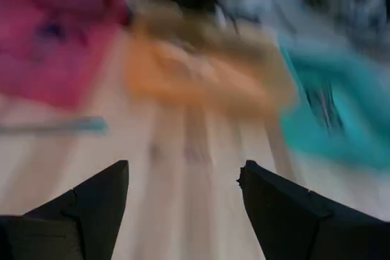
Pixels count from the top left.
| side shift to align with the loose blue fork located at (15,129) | left 7 inches |
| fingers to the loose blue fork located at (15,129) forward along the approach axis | 6 inches |
